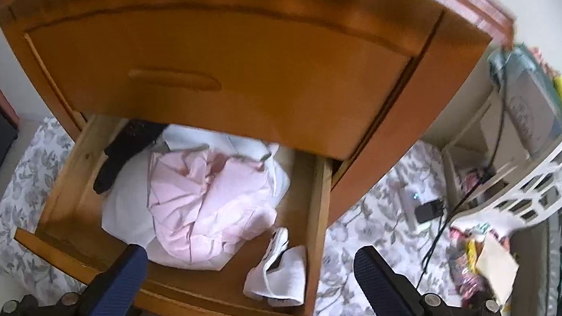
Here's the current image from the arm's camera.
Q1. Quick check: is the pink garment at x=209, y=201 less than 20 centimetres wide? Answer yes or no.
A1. yes

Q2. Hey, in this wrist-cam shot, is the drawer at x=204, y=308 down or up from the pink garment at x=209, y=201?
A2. down

